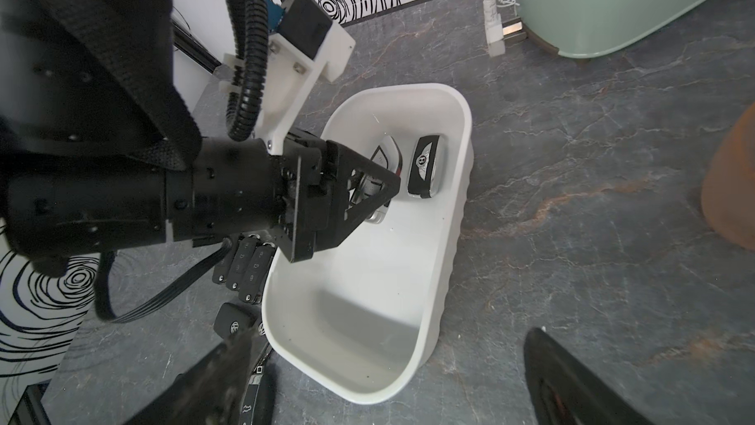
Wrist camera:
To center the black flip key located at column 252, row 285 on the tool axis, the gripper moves 17 cm to the left and 17 cm down.
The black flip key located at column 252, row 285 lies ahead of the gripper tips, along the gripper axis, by 18 cm.
